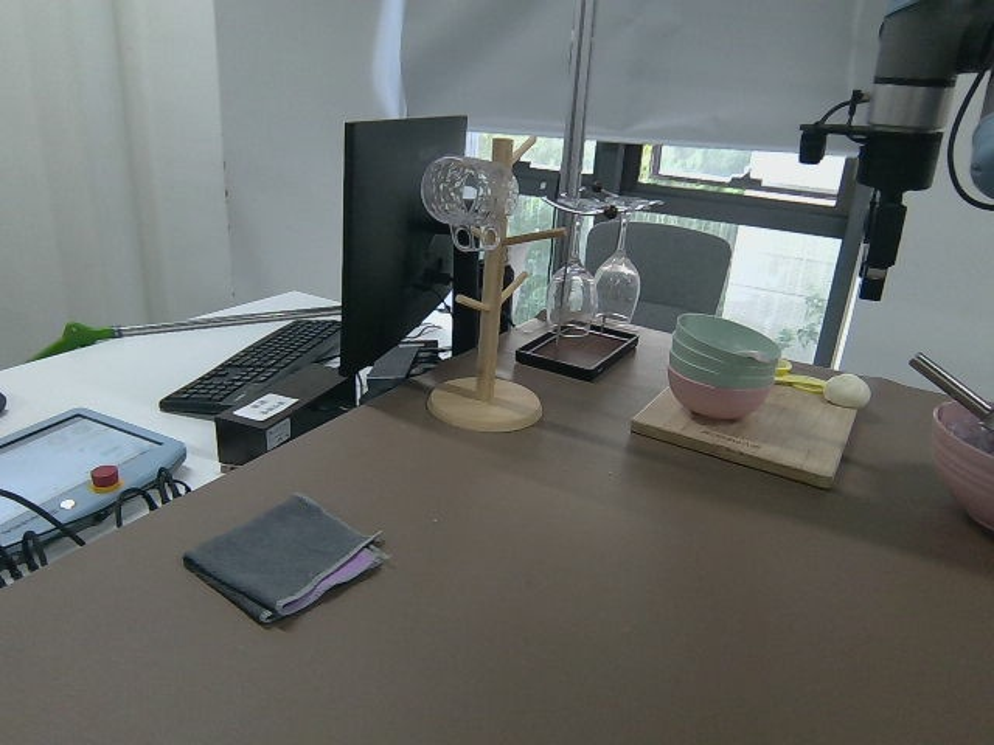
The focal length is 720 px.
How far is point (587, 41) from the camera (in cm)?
122.3
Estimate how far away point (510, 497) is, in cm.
74.5
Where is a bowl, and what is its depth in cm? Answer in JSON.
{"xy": [712, 402], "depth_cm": 88.8}
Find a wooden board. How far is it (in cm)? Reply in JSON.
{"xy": [795, 438], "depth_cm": 89.0}
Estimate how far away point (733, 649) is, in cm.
55.8
